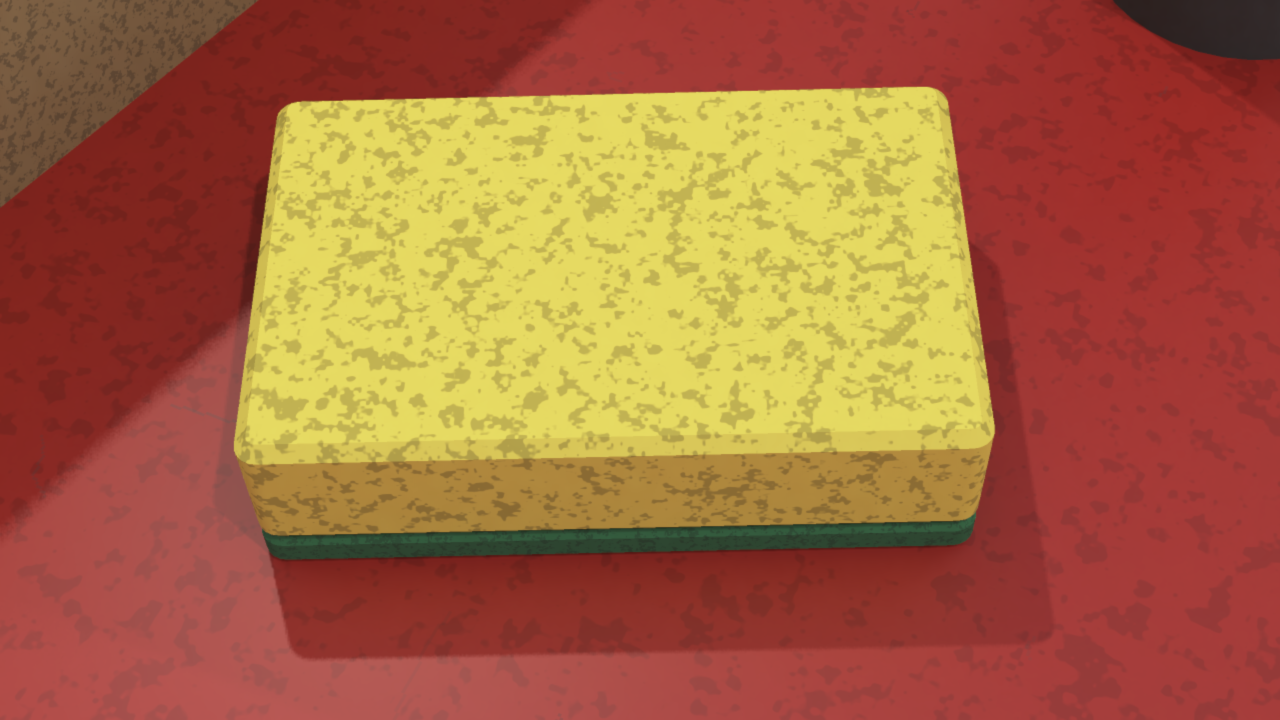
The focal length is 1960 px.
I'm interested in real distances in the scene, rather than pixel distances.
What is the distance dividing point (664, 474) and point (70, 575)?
9.2 centimetres

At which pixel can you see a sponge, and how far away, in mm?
[614,326], 283 mm

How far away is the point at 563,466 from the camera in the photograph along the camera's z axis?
0.27m

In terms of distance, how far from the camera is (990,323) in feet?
1.05

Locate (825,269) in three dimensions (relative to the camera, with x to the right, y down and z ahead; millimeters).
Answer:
(27, -13, 289)

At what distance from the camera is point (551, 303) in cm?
28.6

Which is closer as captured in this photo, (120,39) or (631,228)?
(631,228)

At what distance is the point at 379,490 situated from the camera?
27.9 cm

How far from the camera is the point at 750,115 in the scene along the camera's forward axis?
1.009 ft

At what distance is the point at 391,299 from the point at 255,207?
0.198 feet

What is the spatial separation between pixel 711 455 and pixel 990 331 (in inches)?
2.66

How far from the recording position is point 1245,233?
1.079 ft

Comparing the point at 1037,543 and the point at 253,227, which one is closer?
the point at 1037,543

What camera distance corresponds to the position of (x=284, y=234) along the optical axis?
0.968ft

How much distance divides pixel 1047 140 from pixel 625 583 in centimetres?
11.4

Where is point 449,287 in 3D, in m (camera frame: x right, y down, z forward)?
(-0.028, -0.011, 0.288)

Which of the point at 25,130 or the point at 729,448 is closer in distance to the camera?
the point at 729,448

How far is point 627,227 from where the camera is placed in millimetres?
294
